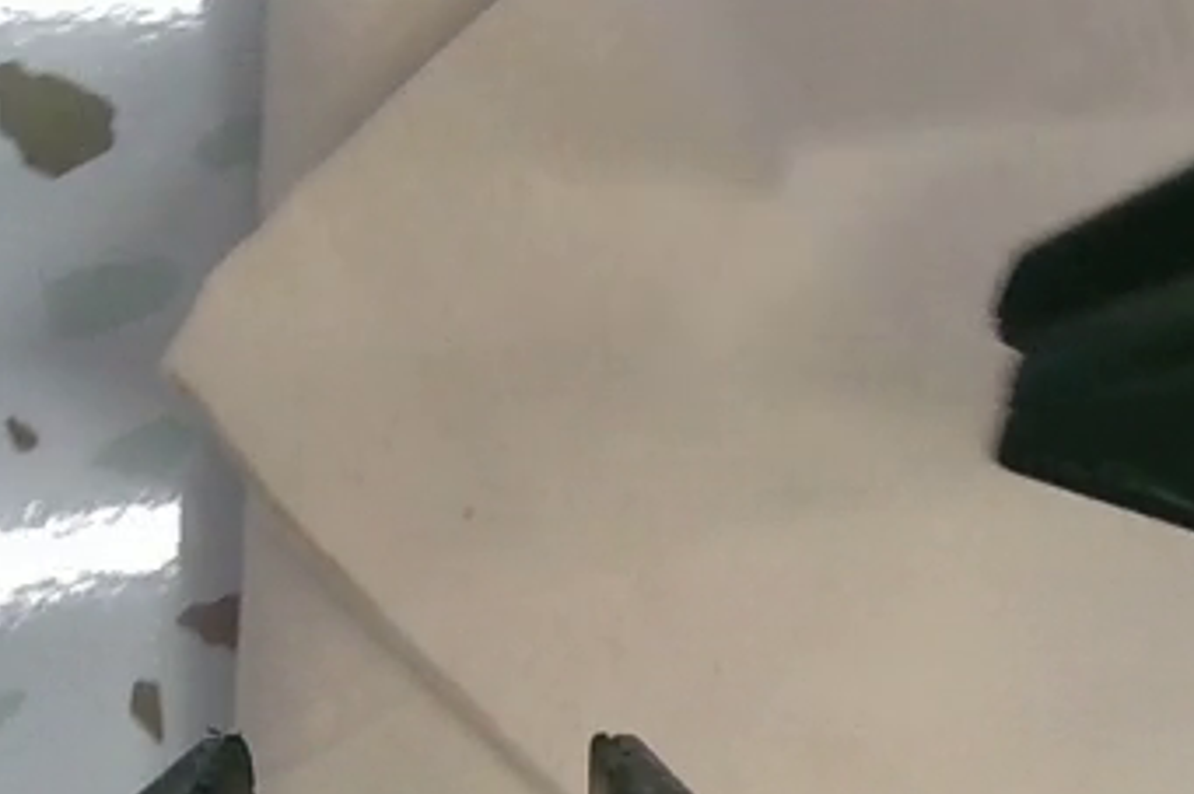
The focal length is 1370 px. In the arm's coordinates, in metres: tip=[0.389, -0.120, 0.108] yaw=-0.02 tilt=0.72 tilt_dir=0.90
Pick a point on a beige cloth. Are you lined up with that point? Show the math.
Beige cloth: pixel (611, 358)
Where the gripper would land if lowered straight down: (171, 525)
Error right in the image: about 0.066 m
Error up in the image: about 0.027 m
Image right, in the arm's axes = (cos(yaw), sin(yaw)) = (cos(-0.02), sin(-0.02)) = (1.000, -0.020)
Image up, in the arm's axes = (-sin(yaw), cos(yaw)) = (0.020, 1.000)
Move = error right * image right + error up * image up = 0.066 * (1.000, -0.020) + 0.027 * (0.020, 1.000) = (0.067, 0.026) m
Goal = tip + move = (0.389, -0.120) + (0.067, 0.026) = (0.456, -0.094) m
Distance to move = sqrt(0.067^2 + 0.026^2) = 0.072 m
Lined up (within 0.02 m)? 0.072 >= 0.02, so no
